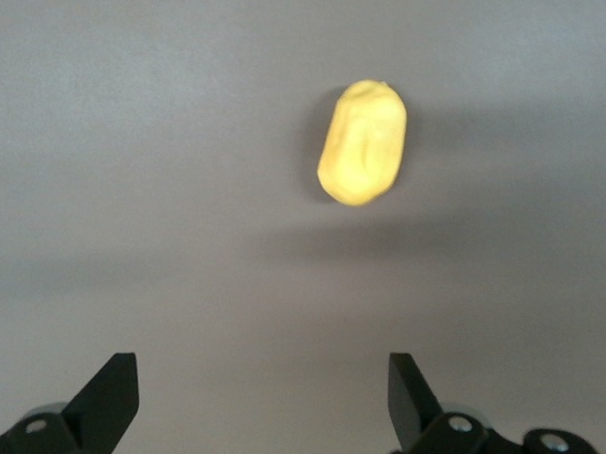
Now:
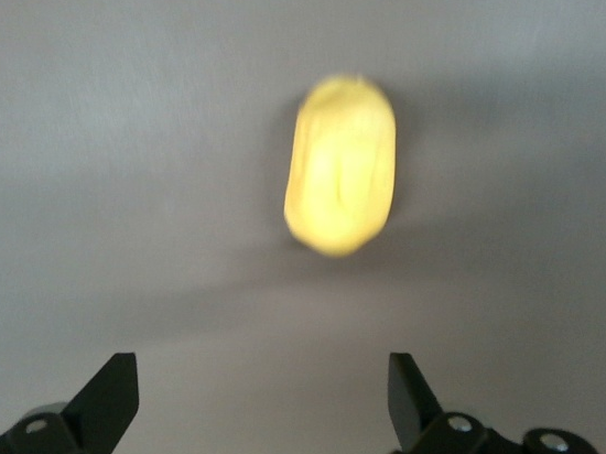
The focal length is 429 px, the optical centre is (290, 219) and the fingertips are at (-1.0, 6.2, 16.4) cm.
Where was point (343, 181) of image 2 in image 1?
[367, 155]
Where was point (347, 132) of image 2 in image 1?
[373, 122]
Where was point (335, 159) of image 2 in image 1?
[362, 139]
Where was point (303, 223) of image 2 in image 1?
[334, 179]
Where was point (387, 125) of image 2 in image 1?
[401, 118]
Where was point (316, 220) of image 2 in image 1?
[345, 178]
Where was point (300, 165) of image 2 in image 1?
[337, 138]
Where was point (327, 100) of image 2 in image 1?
[361, 94]
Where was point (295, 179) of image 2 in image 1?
[332, 147]
